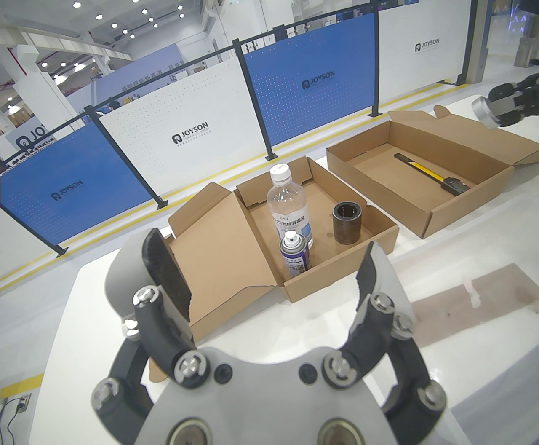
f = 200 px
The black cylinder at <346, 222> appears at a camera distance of 35 centimetres.
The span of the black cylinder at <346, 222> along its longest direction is 8 centimetres.
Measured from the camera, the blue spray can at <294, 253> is 30 centimetres away.
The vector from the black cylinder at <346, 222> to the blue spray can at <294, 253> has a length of 12 centimetres.
